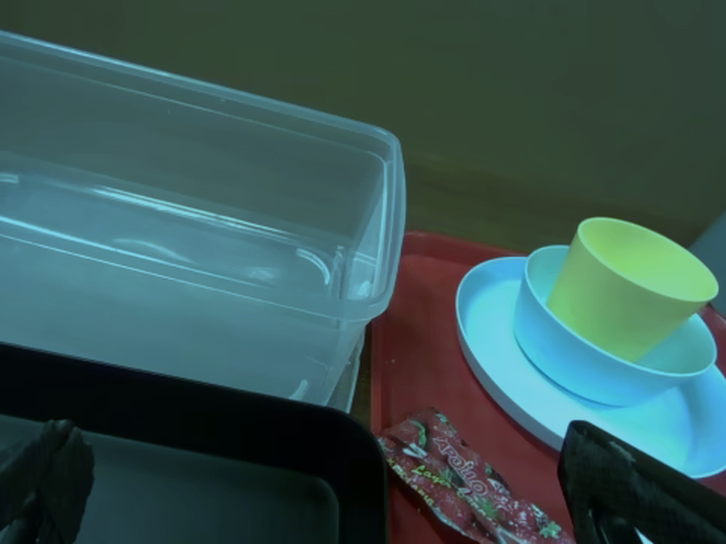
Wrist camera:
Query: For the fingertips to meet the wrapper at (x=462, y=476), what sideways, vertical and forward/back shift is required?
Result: 6.8 centimetres right / 12.6 centimetres down / 10.4 centimetres forward
